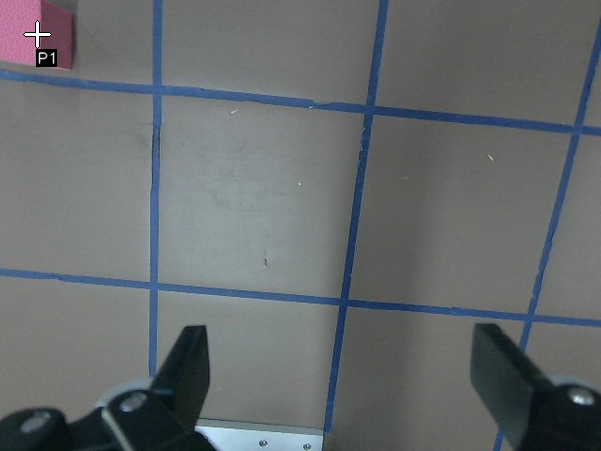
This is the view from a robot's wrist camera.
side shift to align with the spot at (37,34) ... 11.0 in to the left.
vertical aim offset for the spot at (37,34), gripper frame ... 6.4 in up.
